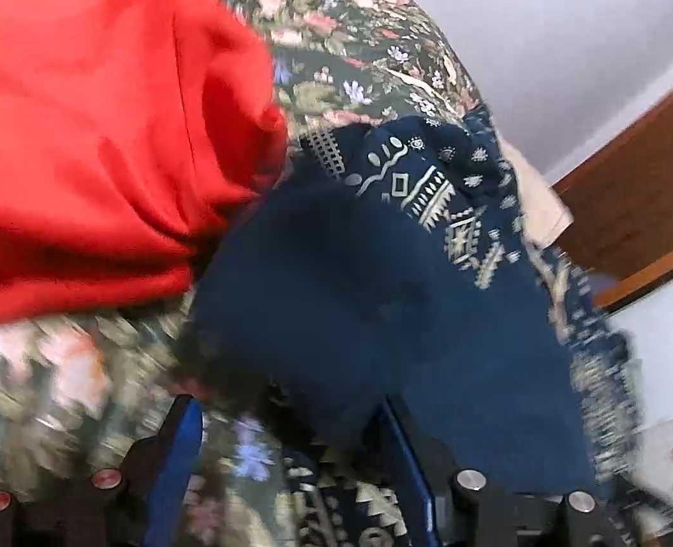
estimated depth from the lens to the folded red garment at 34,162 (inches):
4.0
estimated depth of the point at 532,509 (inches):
2.7
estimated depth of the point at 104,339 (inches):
5.6
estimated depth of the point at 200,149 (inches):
5.4
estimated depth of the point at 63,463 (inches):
4.2
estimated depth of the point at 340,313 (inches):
5.4
